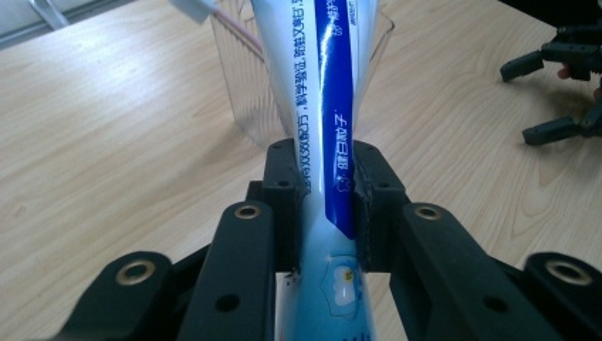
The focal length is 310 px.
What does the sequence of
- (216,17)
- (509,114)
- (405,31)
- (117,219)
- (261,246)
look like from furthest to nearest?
(405,31)
(509,114)
(117,219)
(216,17)
(261,246)

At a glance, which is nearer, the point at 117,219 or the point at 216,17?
the point at 216,17

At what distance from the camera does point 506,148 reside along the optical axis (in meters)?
0.32

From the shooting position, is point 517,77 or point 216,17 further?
point 517,77

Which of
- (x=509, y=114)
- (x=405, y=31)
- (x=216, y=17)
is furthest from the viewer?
(x=405, y=31)

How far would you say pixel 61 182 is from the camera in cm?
25.6

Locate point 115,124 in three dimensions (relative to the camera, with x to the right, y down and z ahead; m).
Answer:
(-0.177, -0.044, 0.293)

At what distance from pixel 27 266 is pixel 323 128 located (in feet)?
0.84

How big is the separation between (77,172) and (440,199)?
0.32 m

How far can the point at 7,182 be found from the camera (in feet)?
0.83

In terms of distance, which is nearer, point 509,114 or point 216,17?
point 216,17

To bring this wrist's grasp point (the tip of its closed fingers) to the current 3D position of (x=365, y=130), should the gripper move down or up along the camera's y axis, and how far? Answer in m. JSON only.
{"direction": "up", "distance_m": 0.043}

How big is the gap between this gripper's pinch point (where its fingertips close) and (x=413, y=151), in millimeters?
220

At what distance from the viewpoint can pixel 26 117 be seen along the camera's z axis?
28.8 cm

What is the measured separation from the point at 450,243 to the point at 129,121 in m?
0.31

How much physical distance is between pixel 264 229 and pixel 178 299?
0.075 ft

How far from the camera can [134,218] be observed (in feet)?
0.81

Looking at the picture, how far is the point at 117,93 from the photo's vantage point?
0.31 metres

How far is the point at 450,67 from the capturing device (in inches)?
14.93

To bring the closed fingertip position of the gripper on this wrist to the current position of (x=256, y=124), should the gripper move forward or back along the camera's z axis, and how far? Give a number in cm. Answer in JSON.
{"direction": "forward", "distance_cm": 16.0}

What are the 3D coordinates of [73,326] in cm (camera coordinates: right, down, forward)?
(-3.6, 2.4, 4.8)

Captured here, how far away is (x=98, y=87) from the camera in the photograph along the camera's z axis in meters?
0.32

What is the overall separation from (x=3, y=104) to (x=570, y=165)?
563 millimetres

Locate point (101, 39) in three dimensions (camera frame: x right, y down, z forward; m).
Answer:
(-0.231, -0.152, 0.354)

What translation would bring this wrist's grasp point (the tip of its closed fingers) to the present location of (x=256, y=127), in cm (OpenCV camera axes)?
(-5.0, -4.1, 16.3)

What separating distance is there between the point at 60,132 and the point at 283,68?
287 mm

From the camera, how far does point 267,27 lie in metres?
0.10
